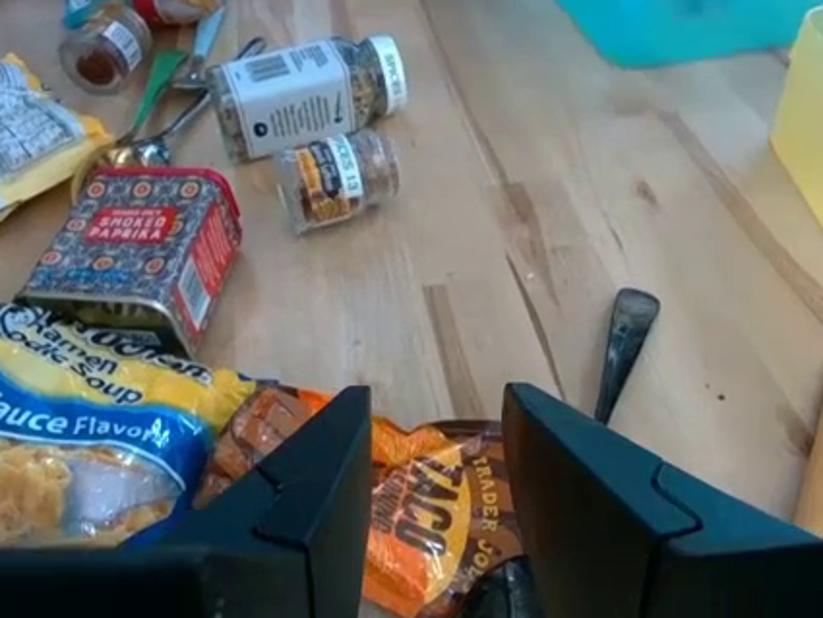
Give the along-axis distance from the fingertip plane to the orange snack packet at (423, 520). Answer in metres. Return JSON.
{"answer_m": 0.077}
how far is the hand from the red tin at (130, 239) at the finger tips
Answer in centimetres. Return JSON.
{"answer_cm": 19.8}
